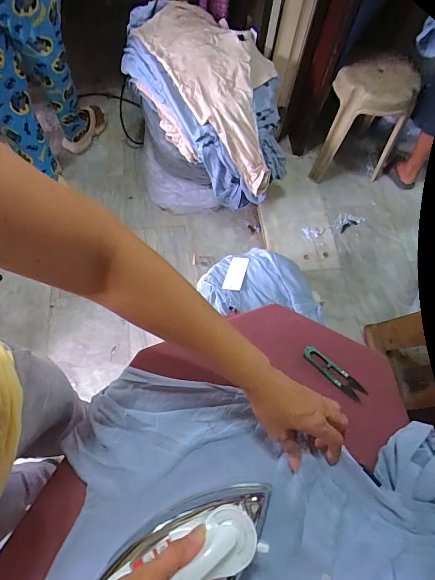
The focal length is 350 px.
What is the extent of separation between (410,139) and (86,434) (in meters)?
1.89

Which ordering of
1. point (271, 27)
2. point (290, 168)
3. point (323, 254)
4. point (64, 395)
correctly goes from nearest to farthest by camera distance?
point (64, 395)
point (271, 27)
point (323, 254)
point (290, 168)

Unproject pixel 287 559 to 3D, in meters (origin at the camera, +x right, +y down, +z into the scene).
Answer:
(0.081, 0.308, 0.405)

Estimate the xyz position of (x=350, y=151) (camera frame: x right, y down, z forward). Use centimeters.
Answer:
(67.9, -70.9, 180.2)

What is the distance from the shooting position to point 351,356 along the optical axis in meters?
0.51

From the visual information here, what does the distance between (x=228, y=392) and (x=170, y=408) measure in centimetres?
8.4

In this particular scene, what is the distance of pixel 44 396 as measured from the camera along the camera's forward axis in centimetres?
51.2

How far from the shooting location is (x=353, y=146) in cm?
178.5

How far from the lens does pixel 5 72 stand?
44.24 inches

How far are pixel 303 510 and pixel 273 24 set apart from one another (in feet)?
4.69

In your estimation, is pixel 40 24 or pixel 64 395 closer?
pixel 64 395

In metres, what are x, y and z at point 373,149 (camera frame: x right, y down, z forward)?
(0.783, -0.706, 1.778)

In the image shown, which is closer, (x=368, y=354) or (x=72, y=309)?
(x=368, y=354)

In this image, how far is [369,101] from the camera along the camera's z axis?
1292 mm

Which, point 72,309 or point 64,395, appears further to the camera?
point 72,309

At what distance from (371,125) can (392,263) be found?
71.0cm

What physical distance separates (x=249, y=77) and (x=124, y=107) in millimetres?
934

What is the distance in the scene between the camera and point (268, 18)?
1.20 meters

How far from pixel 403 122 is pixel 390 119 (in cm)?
28.6

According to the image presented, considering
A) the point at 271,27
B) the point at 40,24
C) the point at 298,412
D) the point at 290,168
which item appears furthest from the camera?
the point at 290,168

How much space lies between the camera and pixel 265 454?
46.0 cm

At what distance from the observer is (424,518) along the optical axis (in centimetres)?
40.8

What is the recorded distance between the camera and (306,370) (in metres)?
0.51
